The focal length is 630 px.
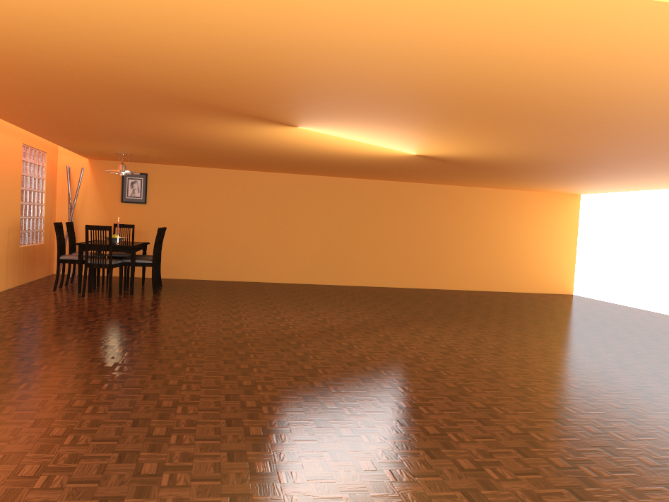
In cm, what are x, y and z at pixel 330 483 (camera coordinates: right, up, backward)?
(-1, -86, -229)

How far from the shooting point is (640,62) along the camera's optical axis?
268cm

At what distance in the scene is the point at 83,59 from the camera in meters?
3.18

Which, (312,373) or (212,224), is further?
(212,224)

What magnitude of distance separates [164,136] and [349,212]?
14.4 ft

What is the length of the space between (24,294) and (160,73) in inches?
177

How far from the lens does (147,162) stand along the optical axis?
918 centimetres

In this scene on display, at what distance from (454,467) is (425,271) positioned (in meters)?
7.83

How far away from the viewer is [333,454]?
2.59 m

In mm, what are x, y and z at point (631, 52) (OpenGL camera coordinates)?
(1204, 802, -2546)

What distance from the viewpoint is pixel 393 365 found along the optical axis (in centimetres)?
434

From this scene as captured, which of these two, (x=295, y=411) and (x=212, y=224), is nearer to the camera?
(x=295, y=411)

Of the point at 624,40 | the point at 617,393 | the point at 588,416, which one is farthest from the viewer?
the point at 617,393

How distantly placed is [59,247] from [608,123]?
600cm

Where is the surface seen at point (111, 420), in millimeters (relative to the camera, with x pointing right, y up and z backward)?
(-1020, -776, -2863)

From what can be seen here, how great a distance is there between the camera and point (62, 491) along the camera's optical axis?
2.11 metres

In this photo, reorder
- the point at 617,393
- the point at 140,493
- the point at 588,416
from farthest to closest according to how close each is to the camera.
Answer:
the point at 617,393
the point at 588,416
the point at 140,493

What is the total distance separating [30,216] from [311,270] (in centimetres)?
408

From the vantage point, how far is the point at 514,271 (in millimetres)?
10558

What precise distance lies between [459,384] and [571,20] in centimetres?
236

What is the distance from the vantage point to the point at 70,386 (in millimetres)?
3377

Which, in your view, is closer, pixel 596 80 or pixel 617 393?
pixel 596 80

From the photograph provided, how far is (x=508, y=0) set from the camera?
2058mm
